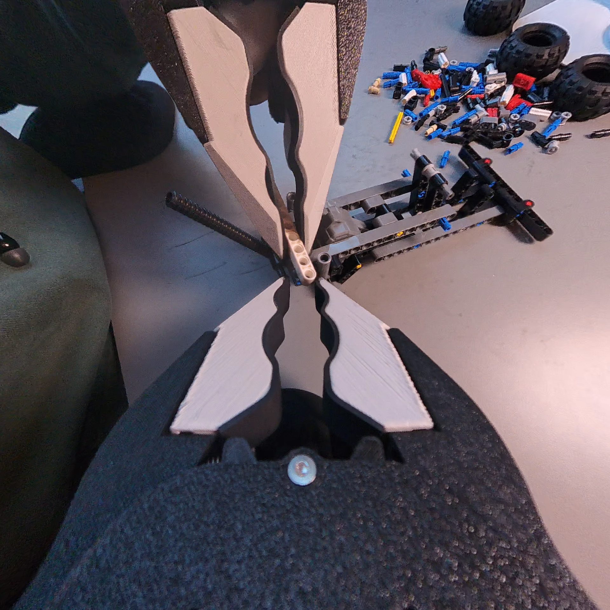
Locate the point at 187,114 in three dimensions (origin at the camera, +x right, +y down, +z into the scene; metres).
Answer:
(-0.048, -0.077, 0.104)

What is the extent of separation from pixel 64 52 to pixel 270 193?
0.234m

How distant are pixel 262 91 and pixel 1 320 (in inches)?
7.81

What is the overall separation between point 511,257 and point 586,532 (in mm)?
167

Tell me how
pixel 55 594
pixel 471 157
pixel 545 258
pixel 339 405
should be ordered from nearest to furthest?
pixel 55 594
pixel 339 405
pixel 545 258
pixel 471 157

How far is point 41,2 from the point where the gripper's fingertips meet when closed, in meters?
0.259

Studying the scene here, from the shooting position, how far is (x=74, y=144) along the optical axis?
267 millimetres

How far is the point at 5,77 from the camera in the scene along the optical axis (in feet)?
0.720

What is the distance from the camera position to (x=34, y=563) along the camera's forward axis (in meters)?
0.151

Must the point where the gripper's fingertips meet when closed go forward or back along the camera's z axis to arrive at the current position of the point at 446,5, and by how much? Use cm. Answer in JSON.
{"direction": "forward", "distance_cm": 16.3}

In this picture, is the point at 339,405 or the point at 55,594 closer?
the point at 55,594

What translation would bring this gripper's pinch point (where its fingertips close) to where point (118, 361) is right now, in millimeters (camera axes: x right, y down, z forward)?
(-148, 59, 51)

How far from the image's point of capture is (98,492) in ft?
0.169

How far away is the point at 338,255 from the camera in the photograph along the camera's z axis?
158 millimetres

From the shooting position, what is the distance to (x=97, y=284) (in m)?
0.206

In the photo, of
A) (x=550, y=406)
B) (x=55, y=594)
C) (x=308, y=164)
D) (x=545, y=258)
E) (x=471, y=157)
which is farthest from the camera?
(x=471, y=157)

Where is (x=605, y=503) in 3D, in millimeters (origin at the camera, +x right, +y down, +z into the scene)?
(162, 107, 138)

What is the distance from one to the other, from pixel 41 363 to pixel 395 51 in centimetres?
44.4

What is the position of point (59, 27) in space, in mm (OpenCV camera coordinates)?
(-176, -199, 184)

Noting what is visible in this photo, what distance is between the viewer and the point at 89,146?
26.6 cm

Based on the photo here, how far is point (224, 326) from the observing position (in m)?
0.097

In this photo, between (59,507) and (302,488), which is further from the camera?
(59,507)

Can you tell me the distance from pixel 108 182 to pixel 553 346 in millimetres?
417

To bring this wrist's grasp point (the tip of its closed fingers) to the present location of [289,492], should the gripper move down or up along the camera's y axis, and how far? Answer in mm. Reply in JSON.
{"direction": "down", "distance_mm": 50}

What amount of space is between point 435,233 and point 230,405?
185mm

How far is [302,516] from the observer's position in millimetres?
45

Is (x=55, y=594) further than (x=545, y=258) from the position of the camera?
No
